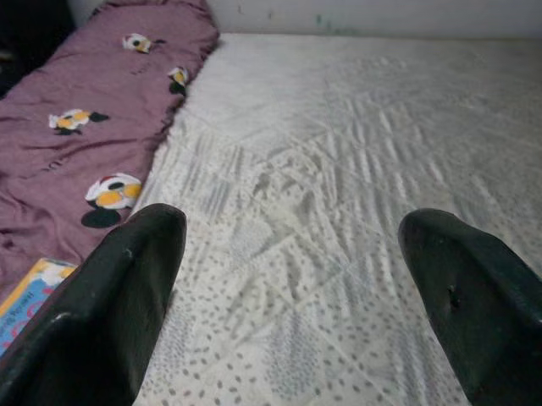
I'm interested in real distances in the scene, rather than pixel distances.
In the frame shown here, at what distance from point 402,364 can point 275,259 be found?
0.686ft

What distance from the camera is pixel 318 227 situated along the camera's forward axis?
21.70 inches

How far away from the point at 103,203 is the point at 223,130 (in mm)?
314

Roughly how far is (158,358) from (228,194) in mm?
293

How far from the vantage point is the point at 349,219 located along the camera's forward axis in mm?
564

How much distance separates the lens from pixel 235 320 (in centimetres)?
43.2

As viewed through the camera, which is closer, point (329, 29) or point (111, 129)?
point (111, 129)

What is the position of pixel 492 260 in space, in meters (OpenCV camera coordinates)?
(0.042, 0.011, 0.066)

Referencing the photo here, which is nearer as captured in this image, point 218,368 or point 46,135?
point 218,368

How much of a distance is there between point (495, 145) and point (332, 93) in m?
0.41

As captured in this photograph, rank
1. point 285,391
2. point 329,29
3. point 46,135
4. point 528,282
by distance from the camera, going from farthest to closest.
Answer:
1. point 329,29
2. point 46,135
3. point 285,391
4. point 528,282

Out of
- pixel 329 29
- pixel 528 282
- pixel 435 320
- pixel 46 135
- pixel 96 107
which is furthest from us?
pixel 329 29

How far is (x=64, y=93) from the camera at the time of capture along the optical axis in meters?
0.88

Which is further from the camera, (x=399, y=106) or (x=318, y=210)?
(x=399, y=106)

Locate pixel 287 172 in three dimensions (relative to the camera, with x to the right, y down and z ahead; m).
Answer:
(0.027, -0.057, 0.660)

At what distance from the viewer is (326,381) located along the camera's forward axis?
0.38 meters

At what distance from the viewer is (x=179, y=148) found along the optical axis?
726mm

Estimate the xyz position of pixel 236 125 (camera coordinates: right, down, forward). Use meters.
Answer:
(-0.084, -0.178, 0.795)

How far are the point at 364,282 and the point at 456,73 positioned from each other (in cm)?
86.4

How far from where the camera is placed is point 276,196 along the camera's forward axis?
60.9 cm

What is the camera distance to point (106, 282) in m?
0.06

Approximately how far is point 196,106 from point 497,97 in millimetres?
790

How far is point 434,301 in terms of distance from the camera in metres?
0.08
